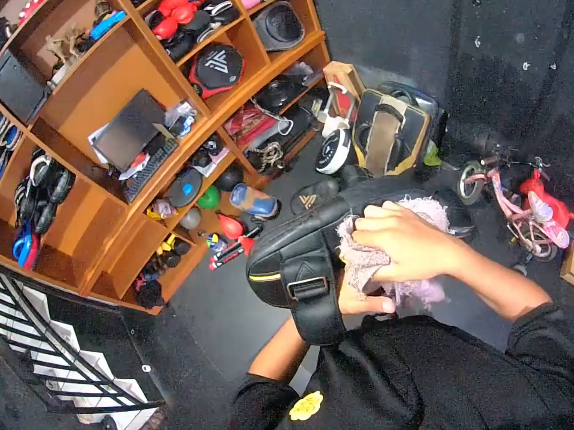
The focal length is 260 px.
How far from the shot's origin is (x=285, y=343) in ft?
1.36

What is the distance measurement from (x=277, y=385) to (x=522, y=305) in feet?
1.44

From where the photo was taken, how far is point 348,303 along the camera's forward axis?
345 mm

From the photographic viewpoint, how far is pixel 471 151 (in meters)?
1.32

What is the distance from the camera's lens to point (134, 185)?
135.1cm

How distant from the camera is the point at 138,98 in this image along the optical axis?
1305 mm

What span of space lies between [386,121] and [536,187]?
102.9 centimetres

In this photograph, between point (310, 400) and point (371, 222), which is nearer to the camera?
point (310, 400)

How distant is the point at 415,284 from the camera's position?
1.116 ft

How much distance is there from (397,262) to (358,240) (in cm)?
6.0

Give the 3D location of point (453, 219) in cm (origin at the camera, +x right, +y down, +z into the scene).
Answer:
(104.6, 3.3, 142.7)

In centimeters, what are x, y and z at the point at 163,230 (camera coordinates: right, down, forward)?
(-89.8, 11.3, 176.0)

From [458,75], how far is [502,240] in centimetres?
100.5

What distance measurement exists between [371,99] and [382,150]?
32.3 cm

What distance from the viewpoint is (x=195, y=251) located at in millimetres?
1936

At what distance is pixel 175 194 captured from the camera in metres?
1.72

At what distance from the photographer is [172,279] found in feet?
6.26

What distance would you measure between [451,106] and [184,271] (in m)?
2.17

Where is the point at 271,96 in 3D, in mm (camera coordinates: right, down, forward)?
(-124, -866, 1793)
